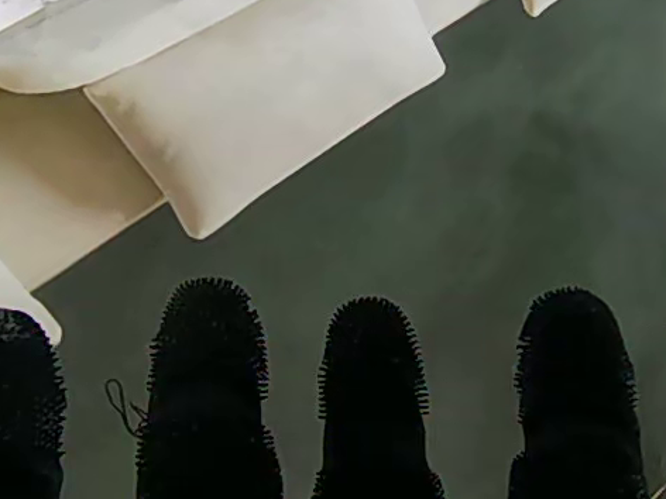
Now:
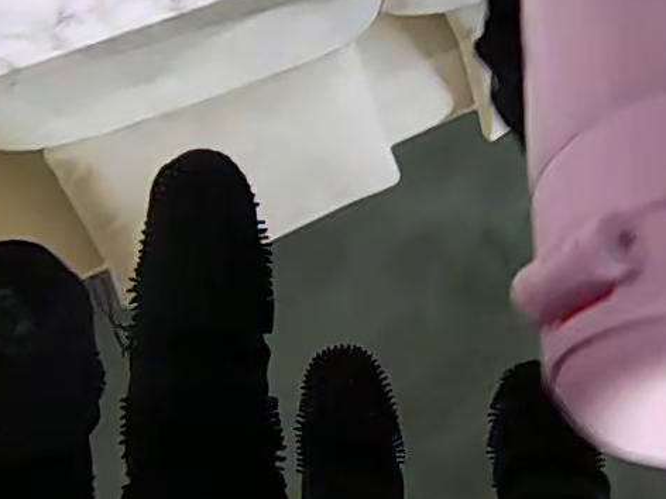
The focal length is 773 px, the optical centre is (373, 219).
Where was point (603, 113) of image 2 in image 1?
moved
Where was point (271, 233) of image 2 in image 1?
[324, 143]
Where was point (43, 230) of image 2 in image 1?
[96, 171]
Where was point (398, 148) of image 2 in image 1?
[440, 37]
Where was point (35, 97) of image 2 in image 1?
[67, 32]
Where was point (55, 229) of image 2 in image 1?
[108, 167]
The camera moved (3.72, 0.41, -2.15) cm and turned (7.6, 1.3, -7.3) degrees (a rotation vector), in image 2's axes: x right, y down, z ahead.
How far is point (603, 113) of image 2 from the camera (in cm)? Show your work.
In image 1: it moved, so can't triangulate
Estimated depth ~ 13.5 cm
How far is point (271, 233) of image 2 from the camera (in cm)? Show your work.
In image 1: (324, 143)
Lens distortion: small
With the camera's turn undone = (324, 143) rotated by (-7.6, -1.3, 7.3) degrees = (310, 239)
Shift in x = 310 - 271 = 39 px
Pixels from centre = 310 - 373 = -63 px
Depth = (focal length * move right - pixels from centre * move ahead) / shift = (773 * 3.72 - (-63) * (-2.15)) / 39 = (2875.56 - 135.45) / 39 = 2740.11 / 39 = 70.3 cm
